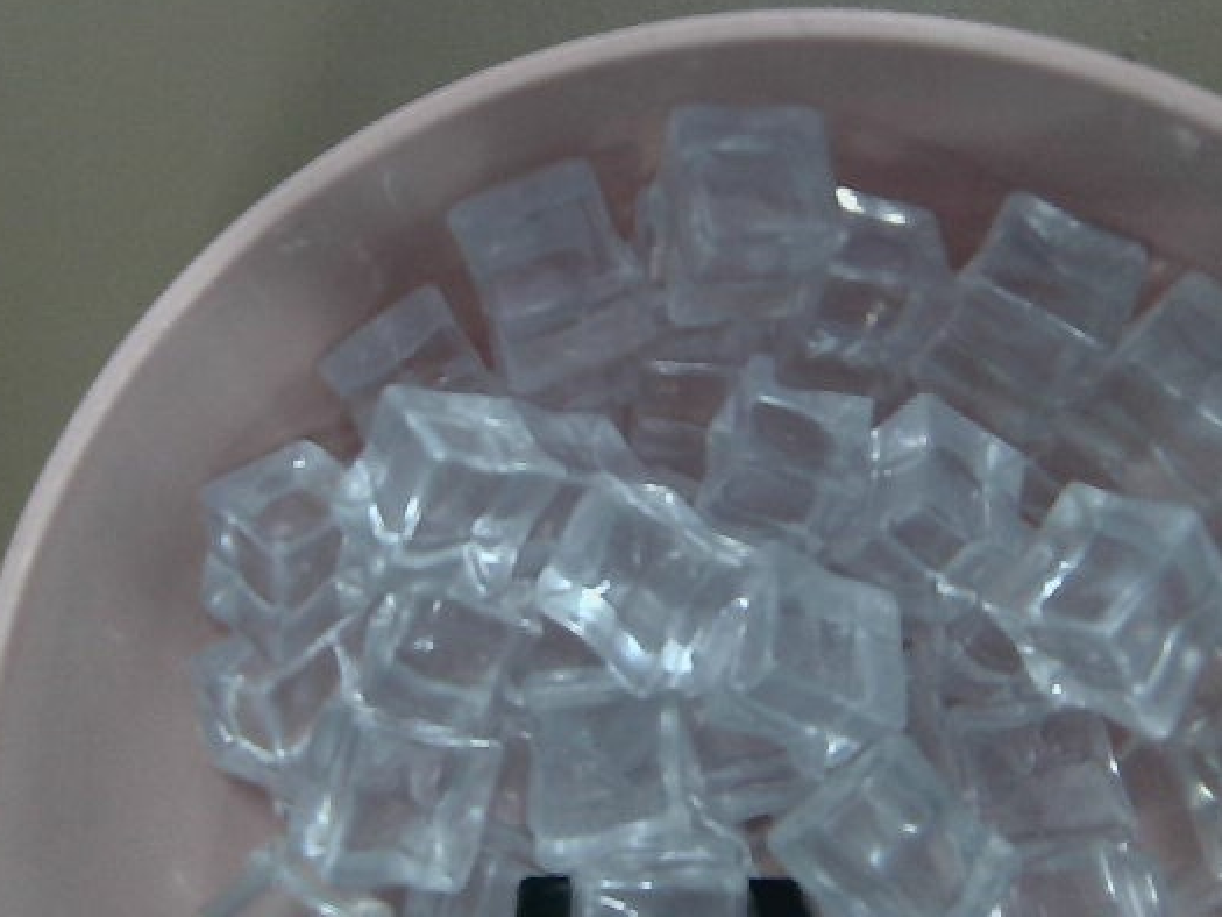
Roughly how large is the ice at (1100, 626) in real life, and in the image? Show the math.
Physical size ≈ 3.1 cm
Opposite edges: (1053, 695), (1182, 507)
Apparent size = √((1182 − 1053)² + (695 − 507)²) = 228 px
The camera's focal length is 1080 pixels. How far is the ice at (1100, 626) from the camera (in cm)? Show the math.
Distance from the camera = focal length × physical size ÷ apparent size = 1080 × 3.1 ÷ 228 = 14.7 cm
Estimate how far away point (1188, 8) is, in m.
0.210
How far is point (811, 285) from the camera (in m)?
0.148
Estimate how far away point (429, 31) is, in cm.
23.4
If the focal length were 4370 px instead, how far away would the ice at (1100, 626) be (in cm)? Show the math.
Distance from the camera = focal length × physical size ÷ apparent size = 4370 × 3.1 ÷ 228 = 59.4 cm
